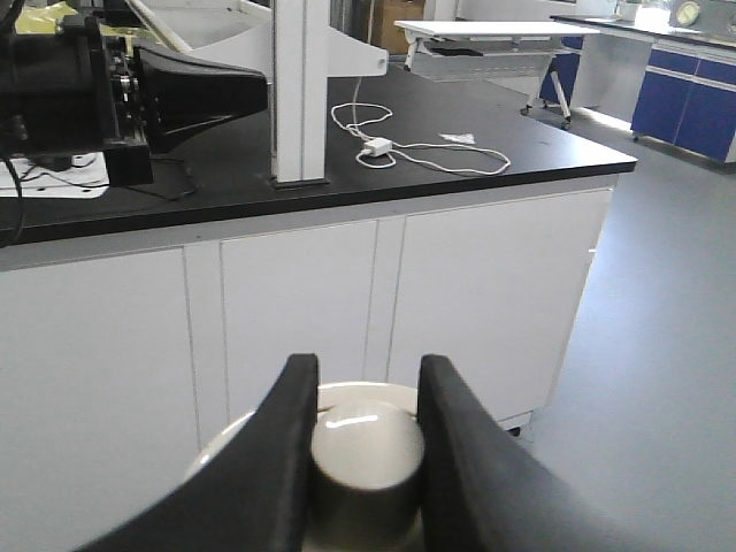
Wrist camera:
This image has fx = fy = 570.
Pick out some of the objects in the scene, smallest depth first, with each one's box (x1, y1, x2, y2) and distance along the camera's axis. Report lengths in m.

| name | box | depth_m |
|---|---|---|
| white cabinet | [222, 221, 377, 417] | 1.050 |
| white cabinet | [389, 190, 611, 420] | 1.260 |
| white paper | [439, 133, 476, 145] | 1.313 |

